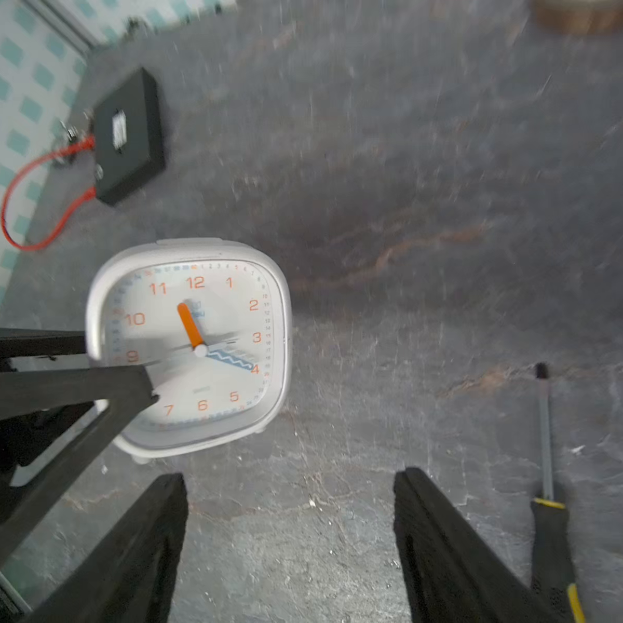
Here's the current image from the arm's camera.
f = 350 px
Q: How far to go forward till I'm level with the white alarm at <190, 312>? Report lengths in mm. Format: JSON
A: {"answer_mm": 92}
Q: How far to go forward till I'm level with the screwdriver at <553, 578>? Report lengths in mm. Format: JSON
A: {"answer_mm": 43}
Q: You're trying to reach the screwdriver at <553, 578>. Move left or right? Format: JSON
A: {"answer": "right"}
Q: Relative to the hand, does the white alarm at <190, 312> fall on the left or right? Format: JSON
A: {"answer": "left"}
